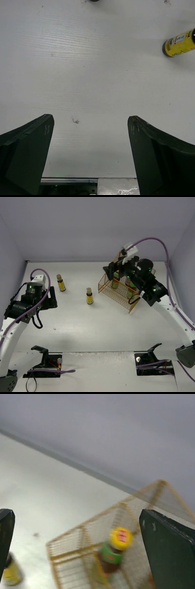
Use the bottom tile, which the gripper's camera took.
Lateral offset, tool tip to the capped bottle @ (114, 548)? I'd say 5.8 cm right.
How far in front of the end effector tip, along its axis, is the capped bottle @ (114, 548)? I'd say 6.3 cm.
